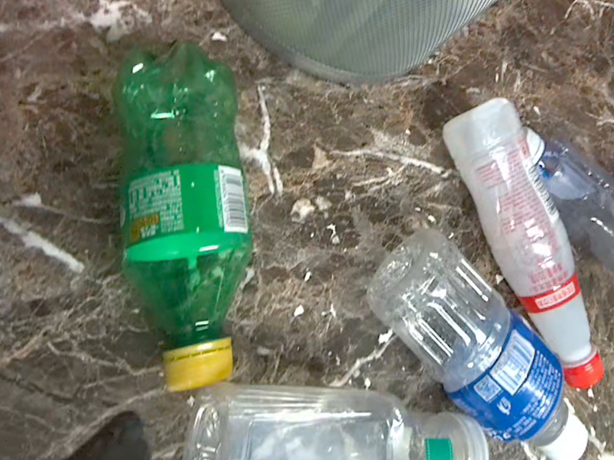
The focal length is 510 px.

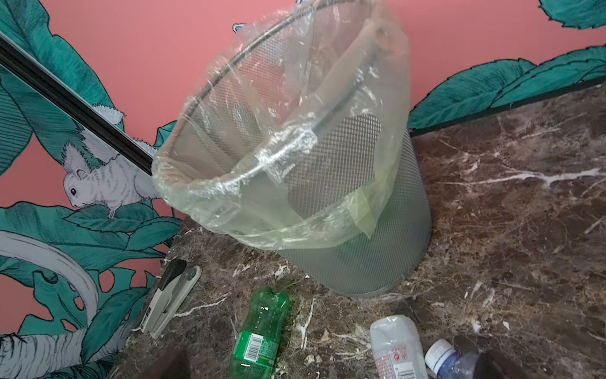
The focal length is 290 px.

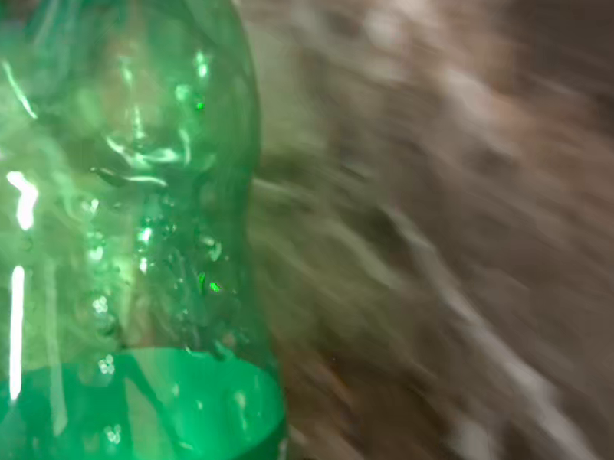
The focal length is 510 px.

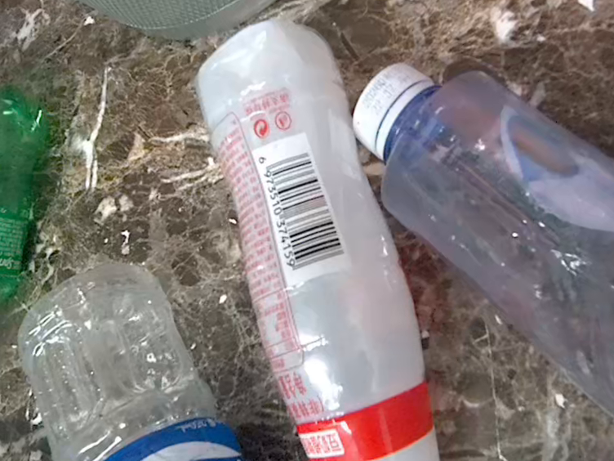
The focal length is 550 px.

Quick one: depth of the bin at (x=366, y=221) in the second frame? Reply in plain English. The camera's distance to the bin at (x=366, y=221) in the second frame comes out to 260 millimetres.
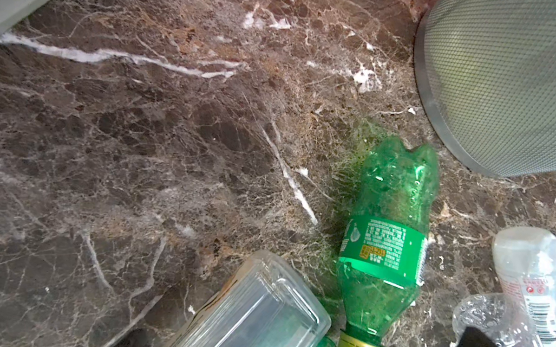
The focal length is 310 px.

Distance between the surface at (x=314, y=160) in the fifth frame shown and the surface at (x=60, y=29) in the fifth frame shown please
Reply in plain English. The Euclidean distance from the surface at (x=314, y=160) in the fifth frame shown to the surface at (x=60, y=29) in the fifth frame shown measures 198 millimetres.
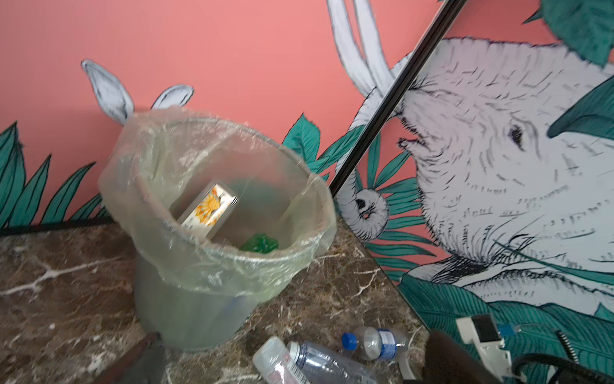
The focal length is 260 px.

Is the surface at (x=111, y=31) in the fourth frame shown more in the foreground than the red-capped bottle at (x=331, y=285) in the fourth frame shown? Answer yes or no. no
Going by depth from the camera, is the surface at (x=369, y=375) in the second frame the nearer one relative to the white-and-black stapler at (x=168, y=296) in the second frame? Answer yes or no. yes
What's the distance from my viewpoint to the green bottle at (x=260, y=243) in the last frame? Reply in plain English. Relative to the camera, the green bottle at (x=260, y=243) in the last frame sits at a depth of 440 millimetres.
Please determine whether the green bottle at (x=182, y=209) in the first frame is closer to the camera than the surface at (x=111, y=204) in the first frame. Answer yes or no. yes
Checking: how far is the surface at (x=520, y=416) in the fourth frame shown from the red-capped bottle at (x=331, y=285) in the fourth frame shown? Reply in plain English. Taking depth into account, the surface at (x=520, y=416) in the fourth frame shown and the red-capped bottle at (x=331, y=285) in the fourth frame shown are 80 millimetres apart.
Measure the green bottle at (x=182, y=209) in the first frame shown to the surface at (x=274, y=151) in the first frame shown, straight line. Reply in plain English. From the green bottle at (x=182, y=209) in the first frame shown to the surface at (x=274, y=151) in the first frame shown it is 105 millimetres.
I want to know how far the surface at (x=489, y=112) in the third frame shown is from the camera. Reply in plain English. The surface at (x=489, y=112) in the third frame shown appears at a camera distance of 124 millimetres.
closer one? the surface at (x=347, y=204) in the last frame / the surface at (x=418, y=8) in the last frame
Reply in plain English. Between the surface at (x=347, y=204) in the last frame and the surface at (x=418, y=8) in the last frame, the one more in the foreground is the surface at (x=418, y=8) in the last frame.
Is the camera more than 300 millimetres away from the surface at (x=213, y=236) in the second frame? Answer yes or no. yes
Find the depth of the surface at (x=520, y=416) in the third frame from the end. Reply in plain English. The surface at (x=520, y=416) in the third frame from the end is at a depth of 191 millimetres.
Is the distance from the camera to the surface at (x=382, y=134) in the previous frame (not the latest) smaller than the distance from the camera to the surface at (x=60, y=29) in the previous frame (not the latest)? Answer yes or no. no
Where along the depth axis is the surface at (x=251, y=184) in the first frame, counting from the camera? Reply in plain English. The distance from the camera to the surface at (x=251, y=184) in the first frame is 334 millimetres.
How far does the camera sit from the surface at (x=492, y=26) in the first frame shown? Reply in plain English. The distance between the lens and the surface at (x=492, y=26) in the first frame shown is 449 millimetres.
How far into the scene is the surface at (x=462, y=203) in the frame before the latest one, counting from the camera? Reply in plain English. The surface at (x=462, y=203) in the frame before the latest one is at a depth of 322 millimetres.
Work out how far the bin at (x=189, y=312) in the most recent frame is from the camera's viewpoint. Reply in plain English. The range from the camera to the bin at (x=189, y=312) in the most recent frame is 349 millimetres.
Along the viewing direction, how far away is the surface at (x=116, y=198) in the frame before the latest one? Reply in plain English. In camera coordinates, the surface at (x=116, y=198) in the frame before the latest one has a depth of 212 millimetres.
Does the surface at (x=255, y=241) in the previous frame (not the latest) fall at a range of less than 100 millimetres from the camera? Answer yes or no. no
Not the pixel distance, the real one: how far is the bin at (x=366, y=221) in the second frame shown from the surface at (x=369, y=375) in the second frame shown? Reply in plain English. The real-world distance between the bin at (x=366, y=221) in the second frame shown and the surface at (x=369, y=375) in the second frame shown is approximately 210 millimetres.
